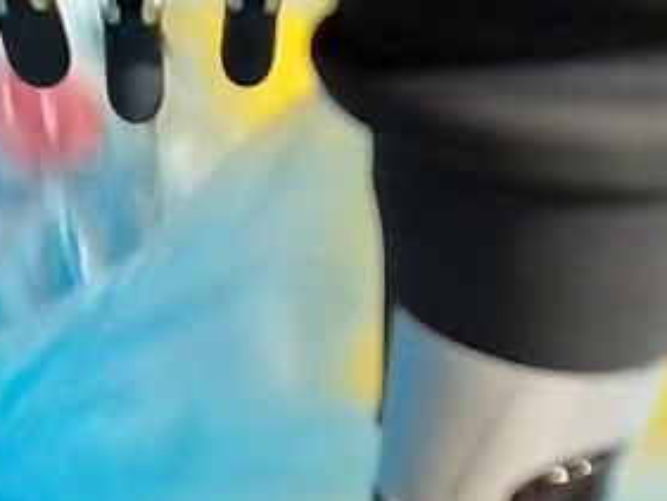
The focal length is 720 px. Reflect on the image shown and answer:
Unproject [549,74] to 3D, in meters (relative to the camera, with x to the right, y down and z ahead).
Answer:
(0.015, -0.013, 0.054)

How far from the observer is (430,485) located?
9.0 centimetres

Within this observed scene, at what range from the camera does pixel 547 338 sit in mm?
68

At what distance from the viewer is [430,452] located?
0.09 meters

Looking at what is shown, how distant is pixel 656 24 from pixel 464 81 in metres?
0.01

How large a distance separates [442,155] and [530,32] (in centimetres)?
1.1

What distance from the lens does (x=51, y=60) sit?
0.16 metres

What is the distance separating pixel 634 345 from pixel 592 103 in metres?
0.02

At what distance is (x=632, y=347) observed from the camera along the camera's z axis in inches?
2.52

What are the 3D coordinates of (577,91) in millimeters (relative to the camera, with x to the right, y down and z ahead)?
(17, -11, 54)

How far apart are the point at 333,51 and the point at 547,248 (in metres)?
0.02

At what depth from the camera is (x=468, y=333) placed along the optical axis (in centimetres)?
7.5

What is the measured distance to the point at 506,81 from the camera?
5.5 cm

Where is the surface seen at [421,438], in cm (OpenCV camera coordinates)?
(1.0, 2.2, 8.8)

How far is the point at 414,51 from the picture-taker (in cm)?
5.6

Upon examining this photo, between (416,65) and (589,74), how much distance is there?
0.039 ft

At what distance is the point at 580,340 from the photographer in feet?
0.21
